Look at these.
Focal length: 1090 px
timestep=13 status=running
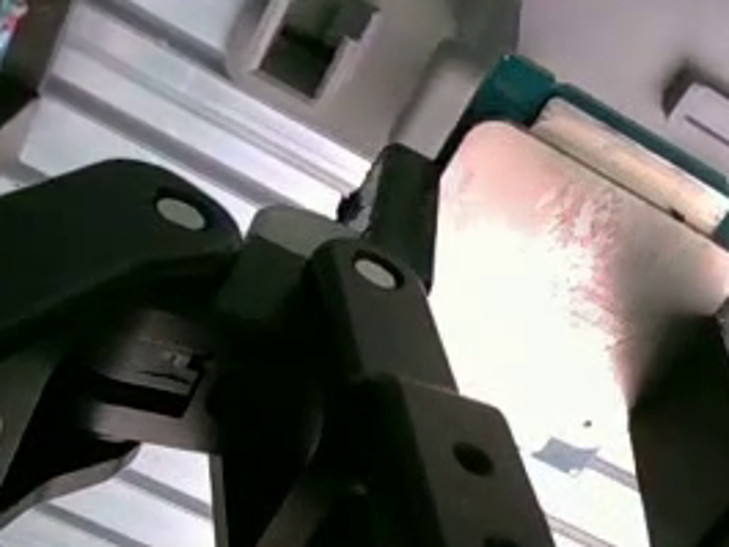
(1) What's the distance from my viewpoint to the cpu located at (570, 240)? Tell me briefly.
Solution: Somewhere near 5.8in.
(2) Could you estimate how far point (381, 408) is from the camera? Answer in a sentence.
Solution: The camera is 3.6in from point (381, 408).
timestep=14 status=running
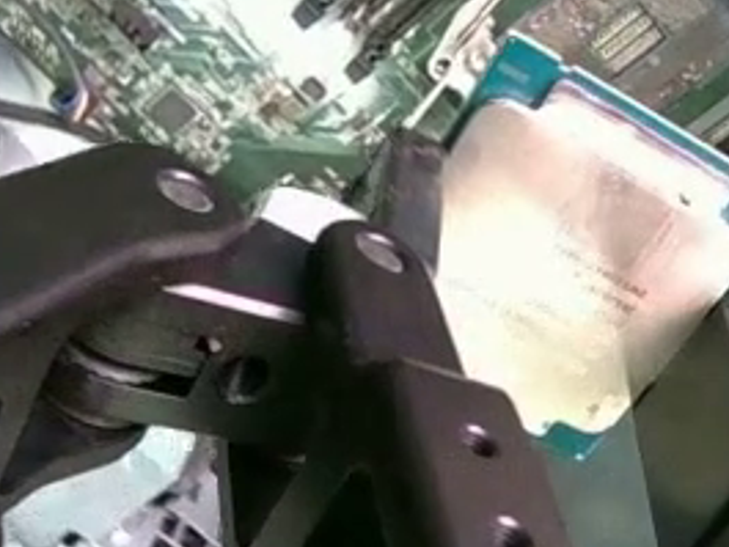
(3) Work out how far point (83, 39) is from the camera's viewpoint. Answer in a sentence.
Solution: I'd estimate 13.6in.
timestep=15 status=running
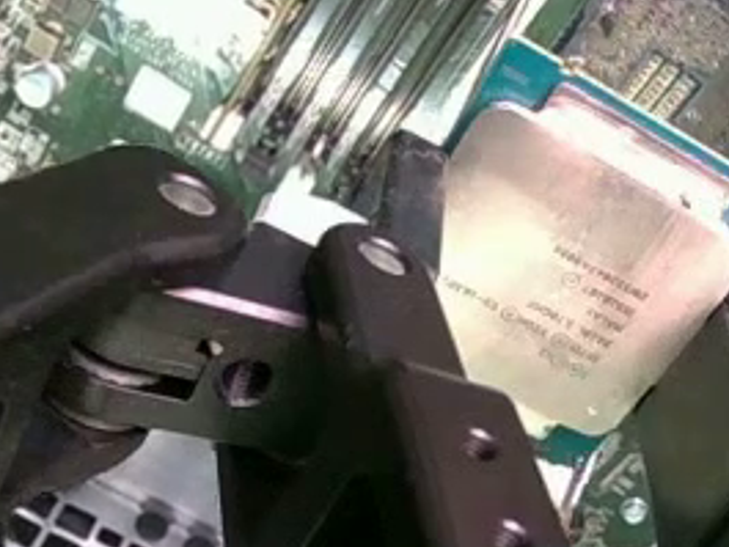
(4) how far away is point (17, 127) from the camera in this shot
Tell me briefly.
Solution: About 11.0in from the camera.
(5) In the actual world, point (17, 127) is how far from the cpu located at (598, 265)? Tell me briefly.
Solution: Around 7.0in, point to point.
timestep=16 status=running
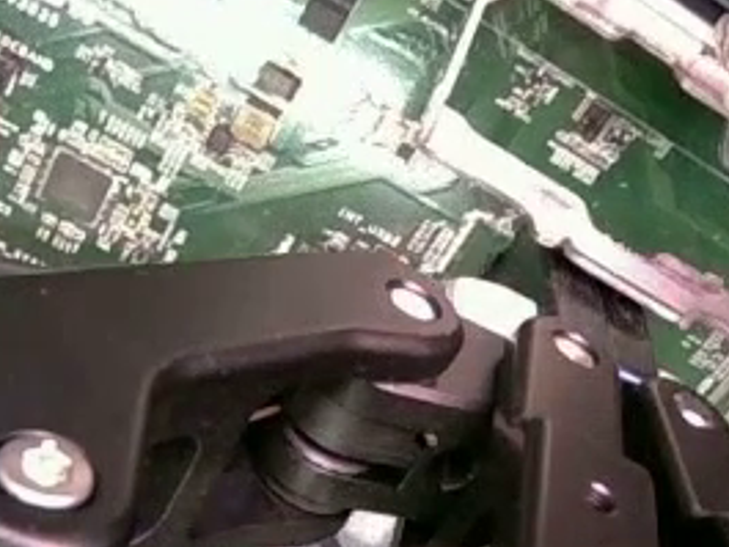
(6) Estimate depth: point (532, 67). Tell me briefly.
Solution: Depth: 7.6in.
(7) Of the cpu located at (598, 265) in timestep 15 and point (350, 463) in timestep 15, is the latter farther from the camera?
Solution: no
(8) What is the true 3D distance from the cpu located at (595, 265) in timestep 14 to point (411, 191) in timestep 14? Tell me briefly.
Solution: 1.2in or so.
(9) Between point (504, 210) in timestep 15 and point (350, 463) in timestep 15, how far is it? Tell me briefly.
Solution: Estimated: 2.5in.
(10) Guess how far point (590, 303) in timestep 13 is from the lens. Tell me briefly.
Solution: About 5.9in from the camera.
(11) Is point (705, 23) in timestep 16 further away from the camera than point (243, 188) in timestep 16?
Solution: no
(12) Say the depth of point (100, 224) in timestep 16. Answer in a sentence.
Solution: It's roughly 8.6in from the lens.
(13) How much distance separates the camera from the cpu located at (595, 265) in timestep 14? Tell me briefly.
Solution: Maybe 5.9in.
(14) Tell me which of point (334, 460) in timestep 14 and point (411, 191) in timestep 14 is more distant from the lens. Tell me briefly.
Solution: Farther: point (411, 191) in timestep 14
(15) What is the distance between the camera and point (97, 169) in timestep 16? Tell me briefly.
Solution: About 8.4in from the camera.
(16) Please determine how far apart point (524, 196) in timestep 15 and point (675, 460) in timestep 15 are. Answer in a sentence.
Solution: That's roughly 1.6in.
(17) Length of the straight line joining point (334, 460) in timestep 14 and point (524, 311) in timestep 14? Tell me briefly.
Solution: 2.5in
